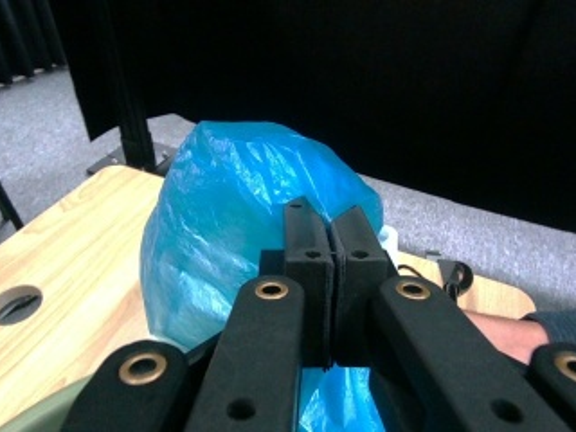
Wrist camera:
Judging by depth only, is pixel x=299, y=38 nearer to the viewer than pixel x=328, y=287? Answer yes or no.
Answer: no
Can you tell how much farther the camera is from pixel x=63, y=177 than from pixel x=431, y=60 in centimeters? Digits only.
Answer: 44.4
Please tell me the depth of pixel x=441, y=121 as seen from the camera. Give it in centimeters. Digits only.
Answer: 114.0
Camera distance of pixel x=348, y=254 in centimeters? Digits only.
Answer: 8.2
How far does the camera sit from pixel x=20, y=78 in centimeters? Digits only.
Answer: 210.3
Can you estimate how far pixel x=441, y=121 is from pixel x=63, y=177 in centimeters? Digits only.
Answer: 136.8
